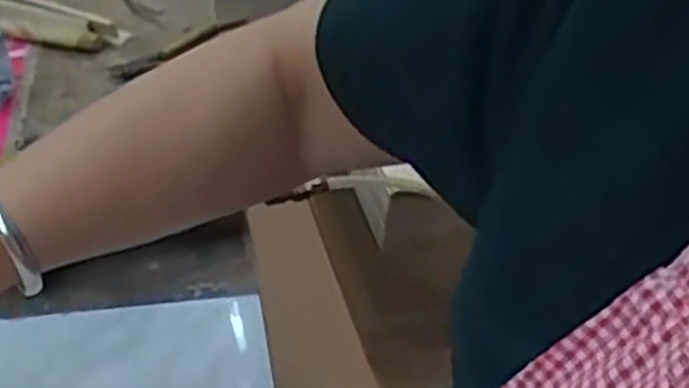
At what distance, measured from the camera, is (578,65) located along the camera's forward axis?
24.3 centimetres

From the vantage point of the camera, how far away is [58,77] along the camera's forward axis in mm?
806

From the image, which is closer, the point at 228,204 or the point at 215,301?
the point at 228,204

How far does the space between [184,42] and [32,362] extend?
16.96 inches

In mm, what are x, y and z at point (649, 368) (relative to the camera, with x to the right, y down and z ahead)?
(69, 41, 205)

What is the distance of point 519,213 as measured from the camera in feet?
0.87

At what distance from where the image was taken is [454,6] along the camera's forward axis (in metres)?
0.30

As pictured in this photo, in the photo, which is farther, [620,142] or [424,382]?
[424,382]

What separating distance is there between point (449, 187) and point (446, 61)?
0.155ft

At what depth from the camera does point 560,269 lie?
0.25 meters

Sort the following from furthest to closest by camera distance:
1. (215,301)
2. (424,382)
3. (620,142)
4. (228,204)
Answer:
1. (424,382)
2. (215,301)
3. (228,204)
4. (620,142)

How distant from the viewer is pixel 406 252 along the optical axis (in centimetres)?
83.0

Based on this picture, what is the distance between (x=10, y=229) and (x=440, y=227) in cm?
52.6

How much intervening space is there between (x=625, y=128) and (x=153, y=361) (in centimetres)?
37.4

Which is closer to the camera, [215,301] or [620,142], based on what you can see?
[620,142]

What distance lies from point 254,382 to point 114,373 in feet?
0.30

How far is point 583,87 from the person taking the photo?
0.24 meters

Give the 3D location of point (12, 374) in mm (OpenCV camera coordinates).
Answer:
(-209, 113, 494)

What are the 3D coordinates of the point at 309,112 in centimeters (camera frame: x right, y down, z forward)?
(-1.7, -3.6, 38.2)

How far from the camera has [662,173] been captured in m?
0.22

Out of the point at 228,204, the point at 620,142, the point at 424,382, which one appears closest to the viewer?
the point at 620,142

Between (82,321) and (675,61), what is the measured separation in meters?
0.42

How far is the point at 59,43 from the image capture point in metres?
0.85
